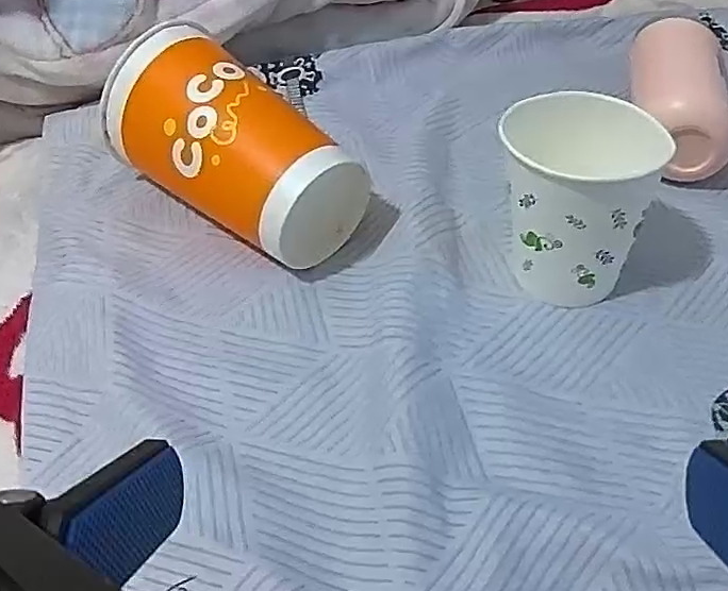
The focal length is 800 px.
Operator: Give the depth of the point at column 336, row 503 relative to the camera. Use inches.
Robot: 11.5 inches
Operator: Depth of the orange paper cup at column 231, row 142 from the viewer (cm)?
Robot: 36.0 centimeters
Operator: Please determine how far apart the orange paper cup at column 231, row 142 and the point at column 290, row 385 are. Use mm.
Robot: 115 millimeters
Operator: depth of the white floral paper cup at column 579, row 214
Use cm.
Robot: 31.7 centimeters
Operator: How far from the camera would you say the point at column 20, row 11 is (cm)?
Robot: 45.2 centimeters
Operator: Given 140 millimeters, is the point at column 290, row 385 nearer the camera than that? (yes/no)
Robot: No
